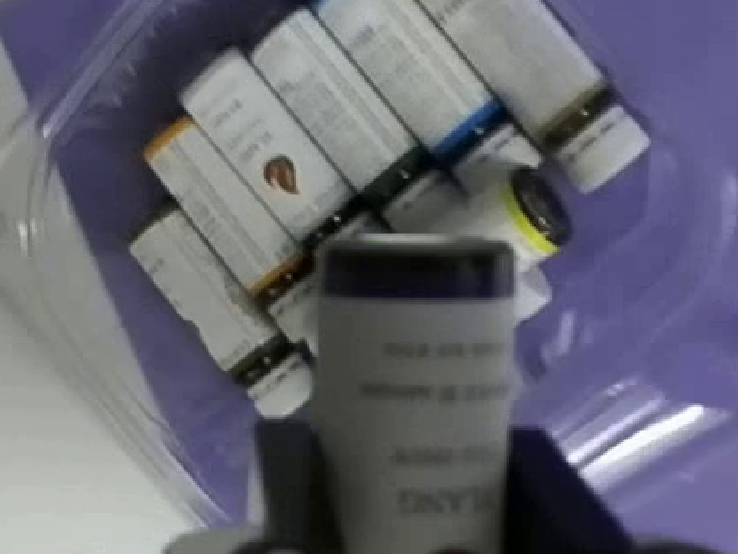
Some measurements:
In this image, which is closer: the whitish bottle near (414,402) or the bowl near (171,63)? Format: JSON
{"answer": "whitish bottle"}
ok so the spot at pixel (80,217) and the spot at pixel (472,276), which one is further away from the camera in this shot
Format: JSON
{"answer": "spot at pixel (80,217)"}
ok so the spot at pixel (274,522) and the spot at pixel (497,419), which one is further away from the camera in this shot
Format: JSON
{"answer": "spot at pixel (497,419)"}
The spot at pixel (426,284) and the spot at pixel (666,553): which is further from the camera? Format: JSON
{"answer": "spot at pixel (426,284)"}
What's the depth of the spot at pixel (547,455) in this frame, in cm? Format: JSON
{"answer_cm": 16.3}
Tell me how far it is between the bowl near (171,63) and the whitish bottle near (414,402). In cm, please. Format: JSON
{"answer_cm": 26.9}
